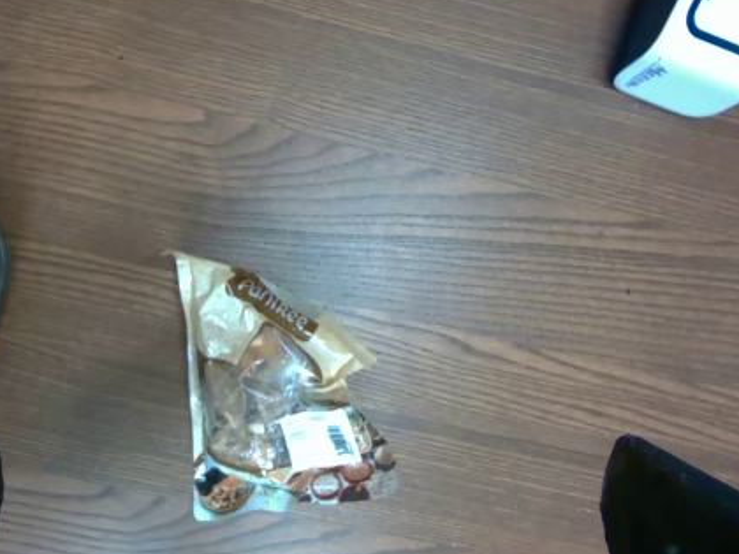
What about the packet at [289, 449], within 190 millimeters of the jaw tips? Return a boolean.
false
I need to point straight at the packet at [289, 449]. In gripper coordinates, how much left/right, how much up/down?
4 millimeters to the left, then 238 millimeters down
